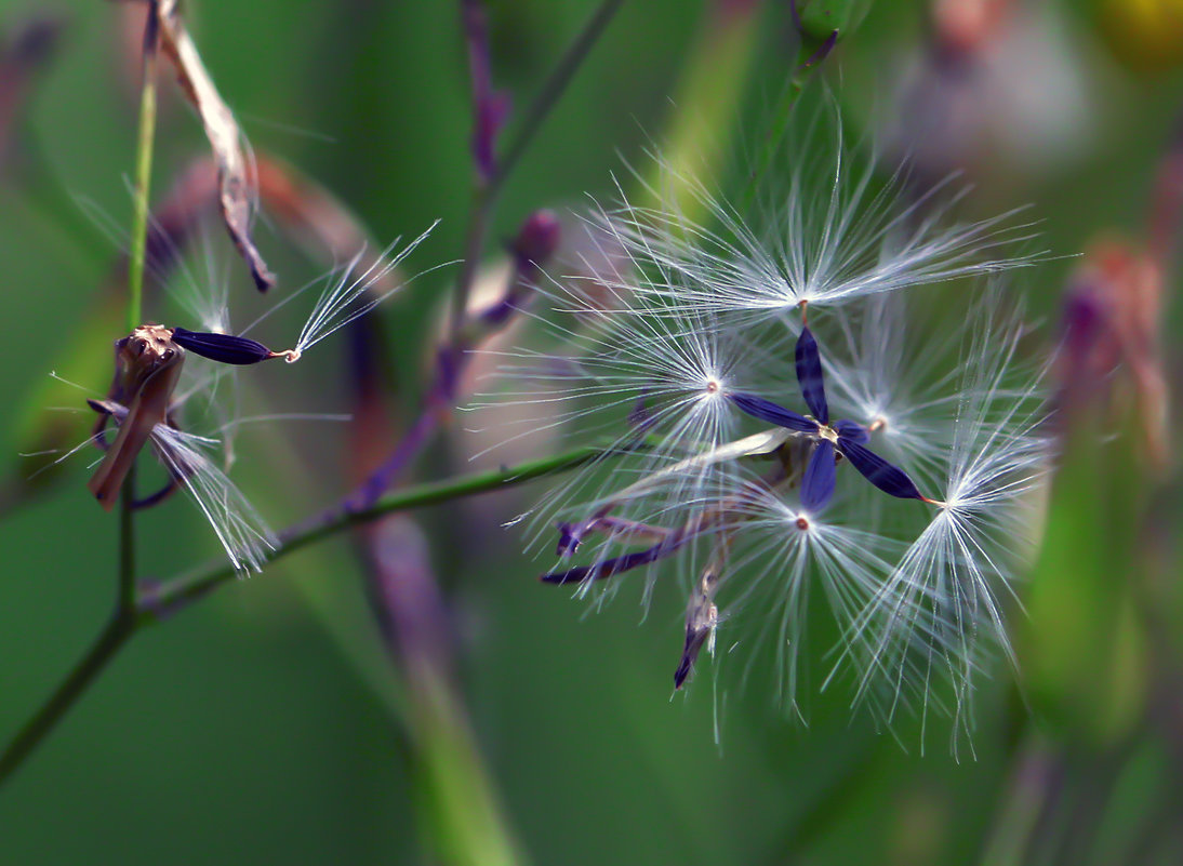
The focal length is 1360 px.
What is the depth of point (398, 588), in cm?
7.3
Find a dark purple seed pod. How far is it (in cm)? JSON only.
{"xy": [223, 347], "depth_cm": 4.1}
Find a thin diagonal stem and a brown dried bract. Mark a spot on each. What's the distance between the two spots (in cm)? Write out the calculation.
Thin diagonal stem: pixel (375, 511), depth ≈ 4.9 cm
Brown dried bract: pixel (141, 400), depth ≈ 4.3 cm
Gap in the image plane ≈ 0.7 cm
Depth gap = 4.9 − 4.3 = 0.6 cm
Straight-line distance = √(gap in the image plane² + depth gap²) = √(0.7² + 0.6²) = 0.9 cm
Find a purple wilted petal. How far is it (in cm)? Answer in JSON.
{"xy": [615, 563], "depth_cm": 4.7}
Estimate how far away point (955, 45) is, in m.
0.07
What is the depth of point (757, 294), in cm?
5.3
